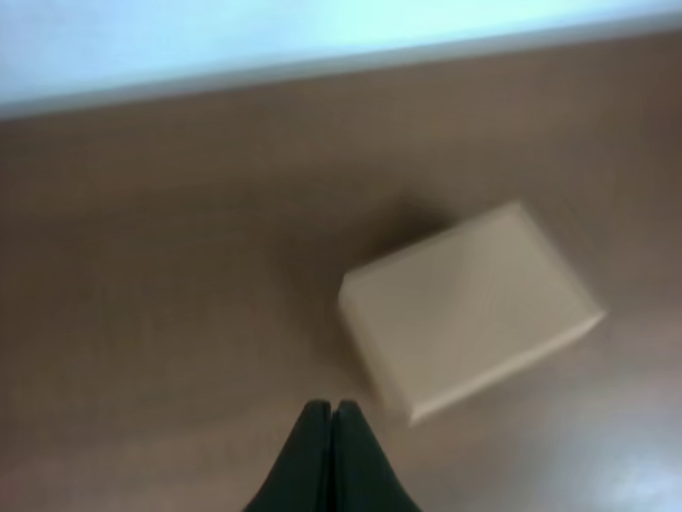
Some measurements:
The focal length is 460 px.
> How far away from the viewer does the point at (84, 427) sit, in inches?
18.5
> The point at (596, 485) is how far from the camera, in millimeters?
490
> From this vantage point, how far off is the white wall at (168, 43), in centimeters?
54.0
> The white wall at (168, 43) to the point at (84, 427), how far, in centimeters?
43.7
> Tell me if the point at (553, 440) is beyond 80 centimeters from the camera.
no
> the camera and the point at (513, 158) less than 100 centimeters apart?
yes
